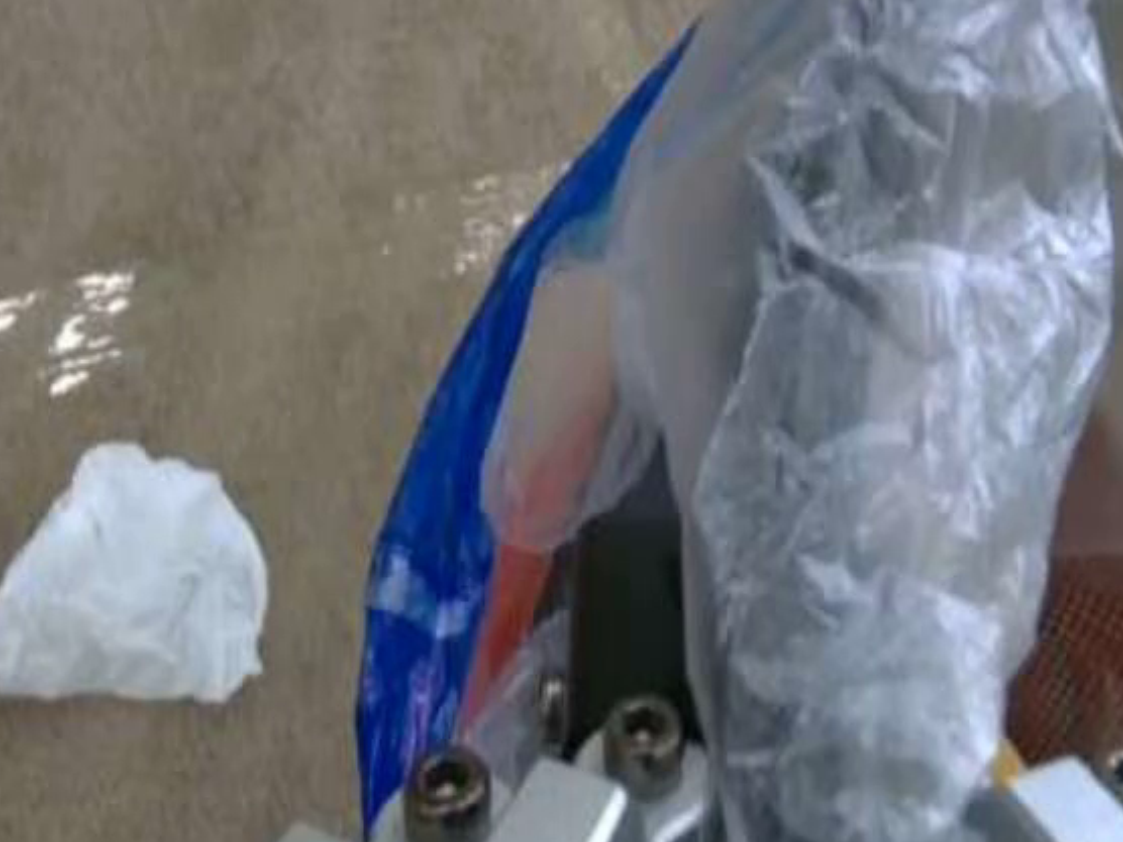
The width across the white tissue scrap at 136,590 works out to 10.4 cm.
